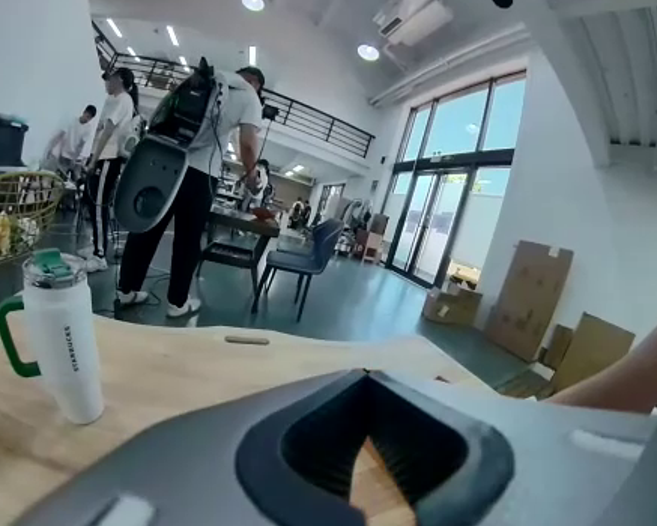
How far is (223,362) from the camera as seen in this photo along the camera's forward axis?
500mm

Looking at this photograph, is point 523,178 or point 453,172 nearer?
point 523,178

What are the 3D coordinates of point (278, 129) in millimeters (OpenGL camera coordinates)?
(-1360, 3420, -5402)

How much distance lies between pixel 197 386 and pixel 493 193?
13.554 feet

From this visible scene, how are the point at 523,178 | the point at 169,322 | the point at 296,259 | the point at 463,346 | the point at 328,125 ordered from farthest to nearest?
the point at 328,125
the point at 523,178
the point at 463,346
the point at 296,259
the point at 169,322

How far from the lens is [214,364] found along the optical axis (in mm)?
485

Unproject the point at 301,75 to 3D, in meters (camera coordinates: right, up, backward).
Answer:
(-0.871, 4.947, -5.053)

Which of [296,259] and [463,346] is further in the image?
[463,346]

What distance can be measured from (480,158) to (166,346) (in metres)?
4.44

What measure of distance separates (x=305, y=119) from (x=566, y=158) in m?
5.75

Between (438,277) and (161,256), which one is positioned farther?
(438,277)

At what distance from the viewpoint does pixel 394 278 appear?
427.0 centimetres

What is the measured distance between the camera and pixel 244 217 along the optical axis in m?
1.52

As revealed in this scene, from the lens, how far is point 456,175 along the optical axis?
147.64 inches

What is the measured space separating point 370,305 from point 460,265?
2046 millimetres

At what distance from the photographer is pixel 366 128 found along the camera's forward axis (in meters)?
5.89

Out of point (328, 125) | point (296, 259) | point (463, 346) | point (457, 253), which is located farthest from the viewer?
point (328, 125)

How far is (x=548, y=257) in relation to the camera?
5.779ft

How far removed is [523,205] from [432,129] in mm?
3231

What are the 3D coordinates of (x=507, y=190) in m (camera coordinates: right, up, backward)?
(2.439, 1.021, -2.468)

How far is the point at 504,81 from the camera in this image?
2702mm

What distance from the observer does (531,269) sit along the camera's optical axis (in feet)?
6.27

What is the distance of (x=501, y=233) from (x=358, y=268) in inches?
104.25
